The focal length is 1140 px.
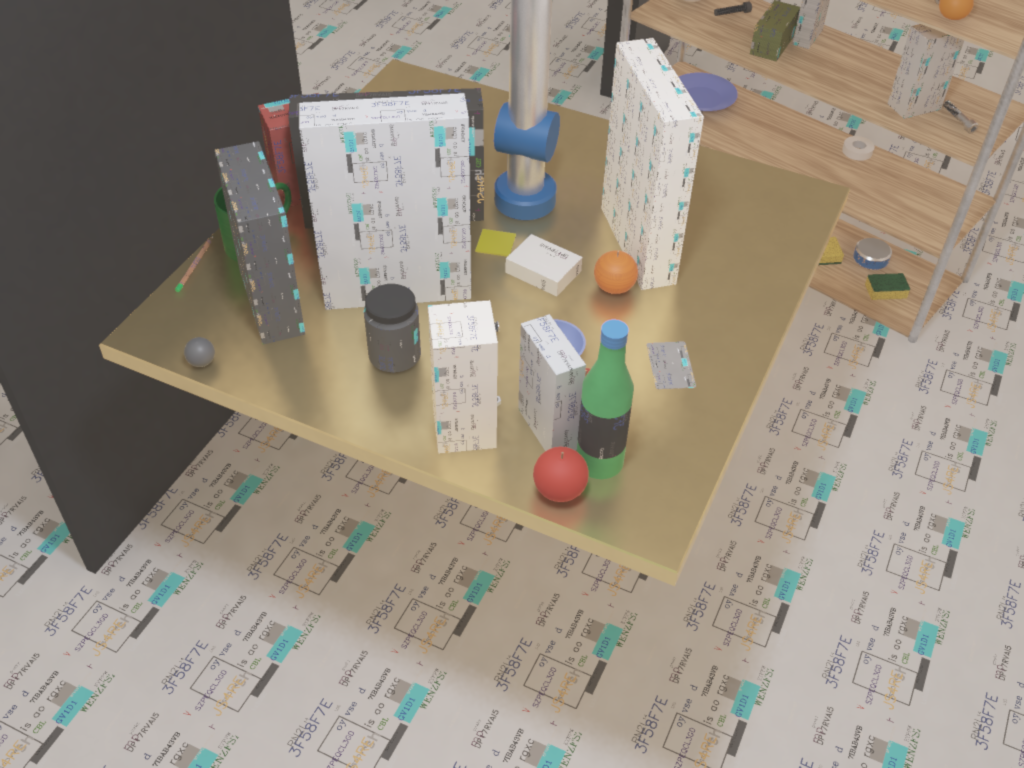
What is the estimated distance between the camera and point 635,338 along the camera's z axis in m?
1.58

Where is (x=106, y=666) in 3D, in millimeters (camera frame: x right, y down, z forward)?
(-710, 494, 1994)

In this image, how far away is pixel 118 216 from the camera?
184.3cm

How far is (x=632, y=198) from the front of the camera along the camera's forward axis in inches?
63.41

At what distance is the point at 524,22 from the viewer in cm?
152.3

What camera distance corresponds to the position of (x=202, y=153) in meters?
1.99

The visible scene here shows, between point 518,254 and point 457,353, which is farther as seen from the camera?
point 518,254

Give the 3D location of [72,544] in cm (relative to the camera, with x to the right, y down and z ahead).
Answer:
(-83.5, 30.5, 216.6)

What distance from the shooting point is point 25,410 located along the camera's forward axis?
1.79m

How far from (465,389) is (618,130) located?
49.8 cm

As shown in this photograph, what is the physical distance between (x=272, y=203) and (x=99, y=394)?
0.71 m

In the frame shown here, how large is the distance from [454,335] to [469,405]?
0.349 feet

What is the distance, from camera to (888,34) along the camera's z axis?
11.395 ft

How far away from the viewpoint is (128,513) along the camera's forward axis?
84.86 inches

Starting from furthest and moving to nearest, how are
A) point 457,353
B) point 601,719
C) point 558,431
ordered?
1. point 601,719
2. point 558,431
3. point 457,353

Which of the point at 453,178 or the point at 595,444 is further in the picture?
the point at 453,178

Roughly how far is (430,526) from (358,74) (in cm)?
160.7
